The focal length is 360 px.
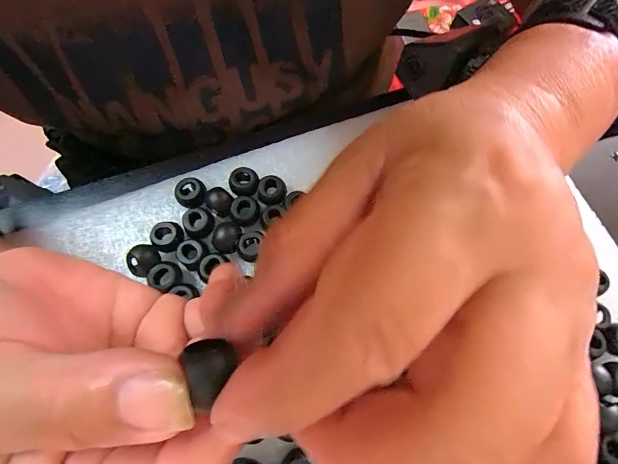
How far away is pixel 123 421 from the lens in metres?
0.084

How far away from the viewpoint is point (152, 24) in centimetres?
19.5

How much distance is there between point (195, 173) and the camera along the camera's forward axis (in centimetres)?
22.5

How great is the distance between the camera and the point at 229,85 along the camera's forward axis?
8.91 inches

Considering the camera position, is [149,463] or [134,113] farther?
[134,113]

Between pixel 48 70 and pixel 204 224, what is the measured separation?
0.114 m

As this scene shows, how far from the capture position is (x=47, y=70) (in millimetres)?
191

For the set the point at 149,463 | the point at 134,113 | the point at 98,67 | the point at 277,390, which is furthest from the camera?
the point at 134,113

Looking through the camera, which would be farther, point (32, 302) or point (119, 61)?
point (119, 61)

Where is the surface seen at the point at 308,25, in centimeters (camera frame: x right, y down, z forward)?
(0.0, -11.6, 20.3)

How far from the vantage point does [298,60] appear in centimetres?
22.0

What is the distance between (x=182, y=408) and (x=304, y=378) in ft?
0.121

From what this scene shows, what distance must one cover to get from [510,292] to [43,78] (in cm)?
24.6

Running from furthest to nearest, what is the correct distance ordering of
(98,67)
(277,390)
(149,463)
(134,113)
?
1. (134,113)
2. (98,67)
3. (149,463)
4. (277,390)

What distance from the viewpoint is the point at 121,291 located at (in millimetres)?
147

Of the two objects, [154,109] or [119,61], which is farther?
[154,109]

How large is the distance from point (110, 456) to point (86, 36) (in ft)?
0.622

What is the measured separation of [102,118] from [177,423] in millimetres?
202

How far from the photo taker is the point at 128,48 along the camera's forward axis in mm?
196

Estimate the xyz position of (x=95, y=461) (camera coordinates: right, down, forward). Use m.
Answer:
(-0.061, 0.065, 0.103)

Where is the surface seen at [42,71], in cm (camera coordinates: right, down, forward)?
(-14.3, -8.6, 19.3)

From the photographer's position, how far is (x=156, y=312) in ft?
0.483

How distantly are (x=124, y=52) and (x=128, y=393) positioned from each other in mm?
184
